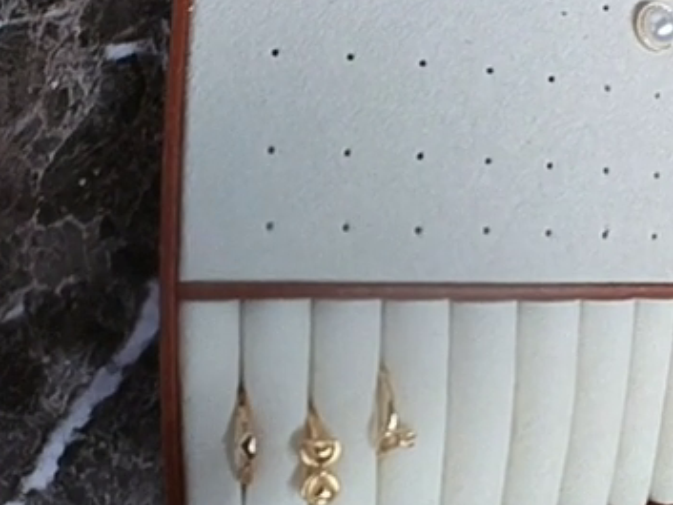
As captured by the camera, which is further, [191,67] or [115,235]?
[115,235]

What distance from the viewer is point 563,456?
0.459ft

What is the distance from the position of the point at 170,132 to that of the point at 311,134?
26mm

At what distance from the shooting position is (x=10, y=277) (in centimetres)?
13.4

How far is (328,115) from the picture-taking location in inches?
4.80

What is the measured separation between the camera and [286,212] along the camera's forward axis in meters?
0.122

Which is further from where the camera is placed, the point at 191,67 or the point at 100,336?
the point at 100,336

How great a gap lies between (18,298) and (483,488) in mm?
112

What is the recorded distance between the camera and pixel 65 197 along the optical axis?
135 millimetres

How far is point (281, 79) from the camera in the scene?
0.120 meters

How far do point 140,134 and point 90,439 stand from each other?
0.229ft

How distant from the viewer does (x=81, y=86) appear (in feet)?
0.437

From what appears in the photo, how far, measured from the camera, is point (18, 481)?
5.40 inches

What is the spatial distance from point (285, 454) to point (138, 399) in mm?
38

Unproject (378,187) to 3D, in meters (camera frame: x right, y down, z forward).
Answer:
(0.008, -0.012, 0.125)

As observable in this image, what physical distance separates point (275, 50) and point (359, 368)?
0.064 m

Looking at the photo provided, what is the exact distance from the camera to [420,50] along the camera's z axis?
0.124m

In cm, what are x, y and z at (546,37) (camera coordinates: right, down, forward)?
(4.4, -4.6, 12.9)

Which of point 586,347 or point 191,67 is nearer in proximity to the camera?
point 191,67

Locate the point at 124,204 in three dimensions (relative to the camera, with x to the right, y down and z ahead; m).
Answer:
(-0.046, -0.011, 0.138)
